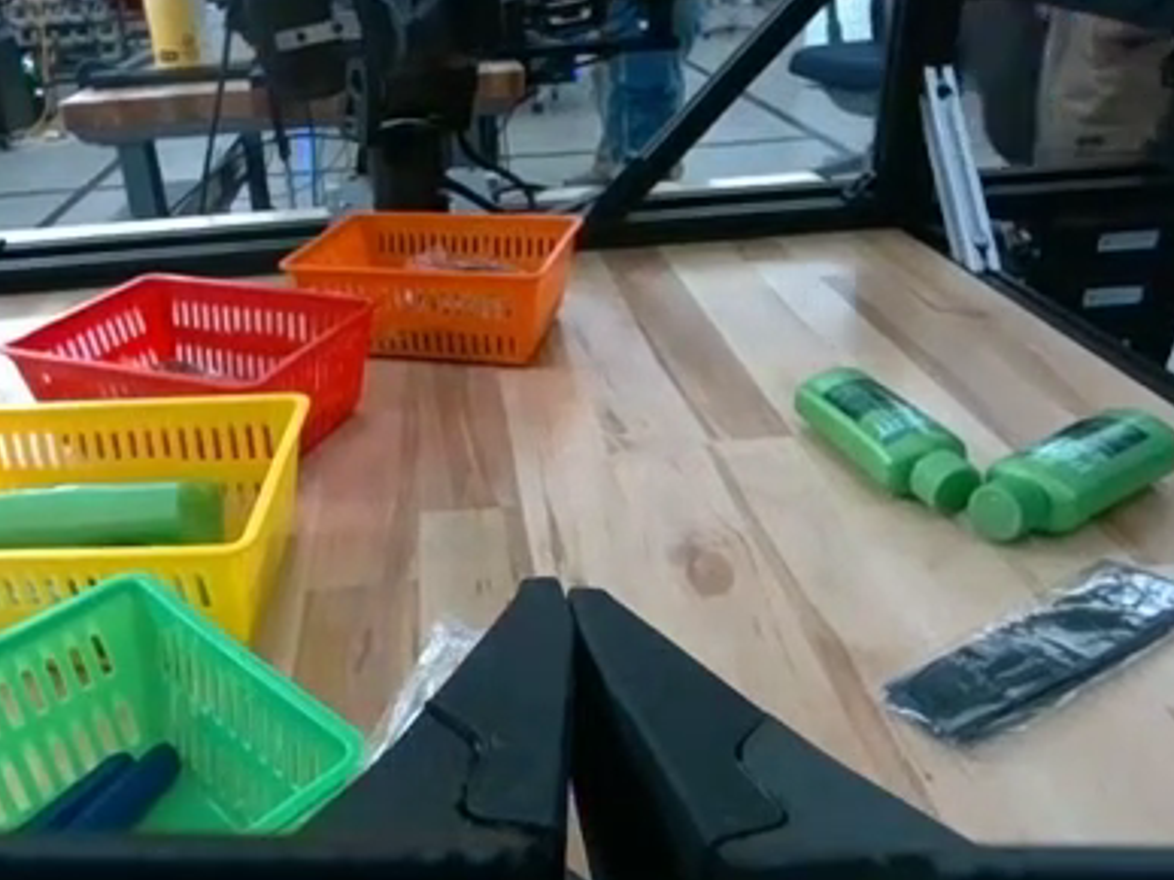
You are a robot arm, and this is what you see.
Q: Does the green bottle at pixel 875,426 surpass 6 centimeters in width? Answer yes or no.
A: No.
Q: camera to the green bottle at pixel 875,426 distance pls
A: Approx. 48.5 centimeters.
